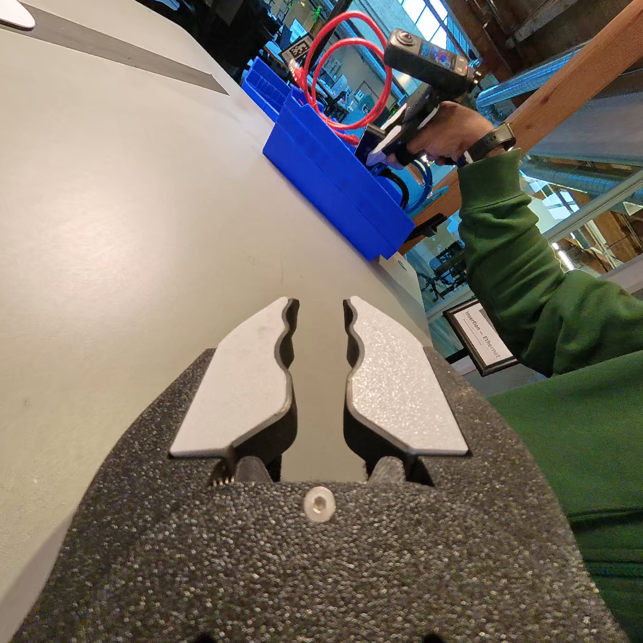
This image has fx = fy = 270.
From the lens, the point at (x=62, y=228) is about 0.15 metres away.
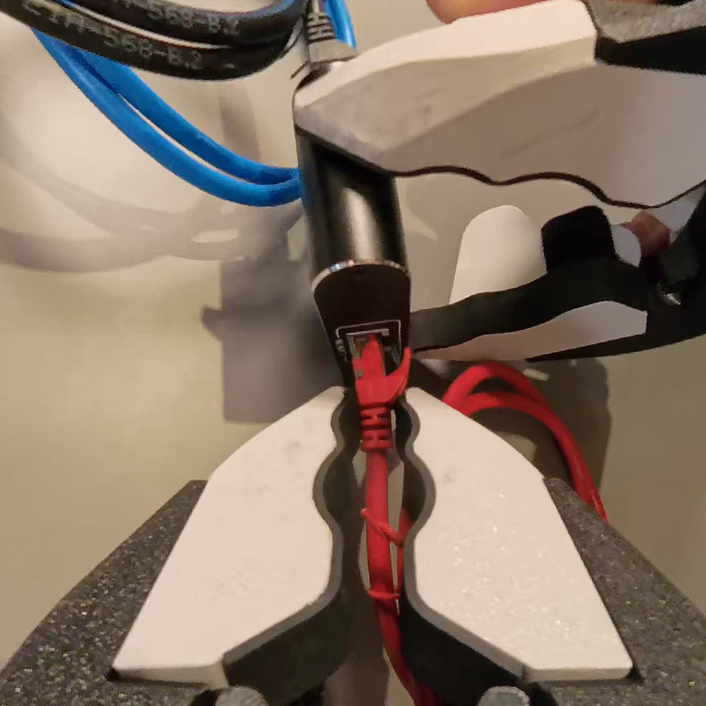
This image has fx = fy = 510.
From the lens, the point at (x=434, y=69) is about 0.10 metres away.
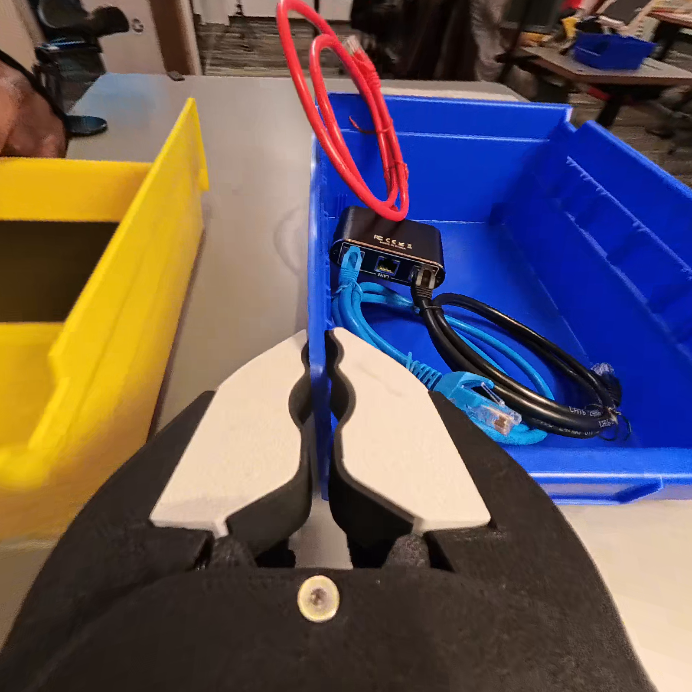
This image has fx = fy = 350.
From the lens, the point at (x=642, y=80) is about 1.88 metres away.
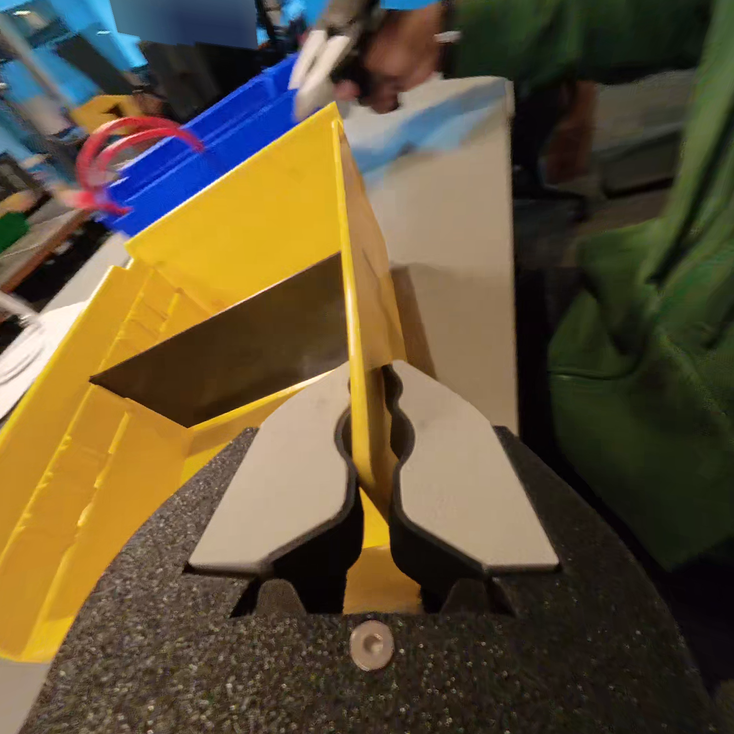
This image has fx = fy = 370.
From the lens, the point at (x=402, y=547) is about 0.07 metres away.
